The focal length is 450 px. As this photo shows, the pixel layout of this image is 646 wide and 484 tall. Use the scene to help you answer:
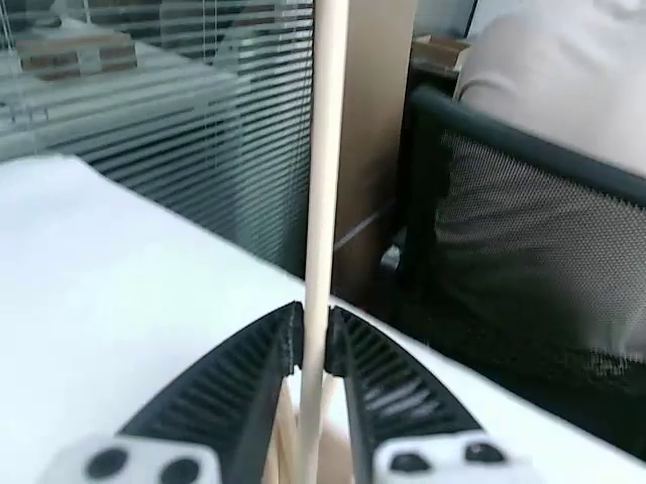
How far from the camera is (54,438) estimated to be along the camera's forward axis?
0.32m

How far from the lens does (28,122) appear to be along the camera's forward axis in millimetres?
671

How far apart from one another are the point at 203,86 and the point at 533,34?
597 mm

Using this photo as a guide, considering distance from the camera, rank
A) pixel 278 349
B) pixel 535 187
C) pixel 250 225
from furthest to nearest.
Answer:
pixel 250 225 > pixel 535 187 > pixel 278 349

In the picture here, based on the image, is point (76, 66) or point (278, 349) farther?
point (76, 66)

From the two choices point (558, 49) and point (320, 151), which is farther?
point (558, 49)

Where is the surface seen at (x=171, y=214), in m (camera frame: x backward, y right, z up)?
(-0.550, -0.196, 0.034)

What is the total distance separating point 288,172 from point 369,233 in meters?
0.37

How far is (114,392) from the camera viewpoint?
13.88 inches

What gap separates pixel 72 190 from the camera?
1.844 feet

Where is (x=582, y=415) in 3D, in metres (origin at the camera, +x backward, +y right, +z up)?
(-0.594, 0.325, -0.226)

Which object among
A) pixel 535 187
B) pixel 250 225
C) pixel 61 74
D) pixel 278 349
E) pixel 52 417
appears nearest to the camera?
pixel 278 349

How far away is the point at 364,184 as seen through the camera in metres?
1.33

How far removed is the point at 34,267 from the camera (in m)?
0.45

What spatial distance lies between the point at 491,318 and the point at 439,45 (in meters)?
1.14

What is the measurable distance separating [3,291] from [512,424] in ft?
1.51

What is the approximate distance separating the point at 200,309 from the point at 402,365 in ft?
1.18

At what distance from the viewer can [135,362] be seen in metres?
0.38

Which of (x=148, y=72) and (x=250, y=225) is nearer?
(x=148, y=72)

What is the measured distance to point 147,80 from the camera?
2.636 ft

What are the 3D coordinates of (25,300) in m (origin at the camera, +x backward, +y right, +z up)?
(-0.412, -0.278, -0.053)

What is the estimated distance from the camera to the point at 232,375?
0.327 ft

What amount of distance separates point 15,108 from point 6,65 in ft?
0.20
